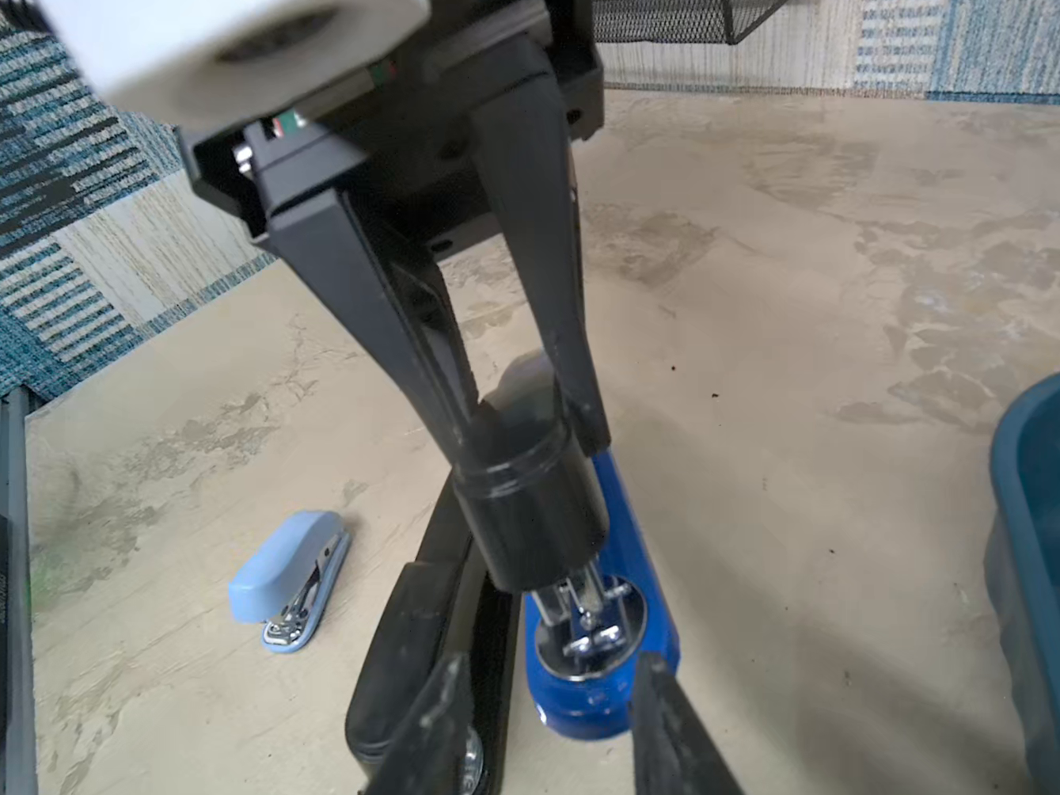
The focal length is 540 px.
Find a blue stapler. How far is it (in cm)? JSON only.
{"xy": [283, 583], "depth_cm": 24.3}
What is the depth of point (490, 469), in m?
0.103
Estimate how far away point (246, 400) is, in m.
0.413
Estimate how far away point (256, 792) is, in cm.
21.4
